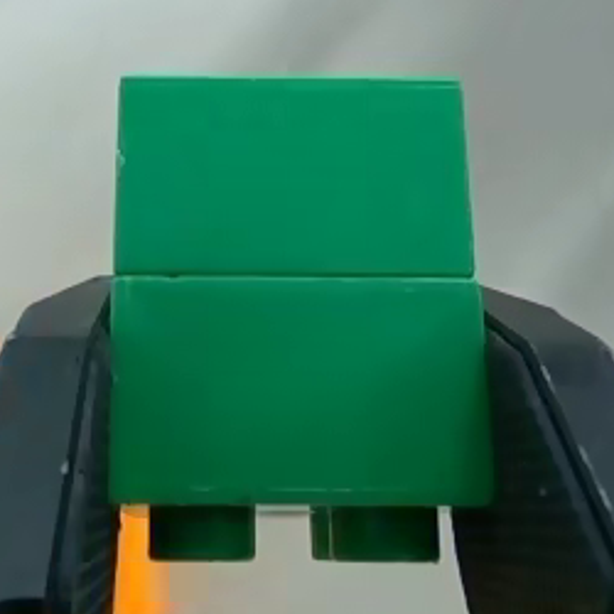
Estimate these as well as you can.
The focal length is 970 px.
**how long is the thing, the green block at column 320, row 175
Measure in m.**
approx. 0.03 m

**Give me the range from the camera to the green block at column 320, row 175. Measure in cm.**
approx. 9 cm

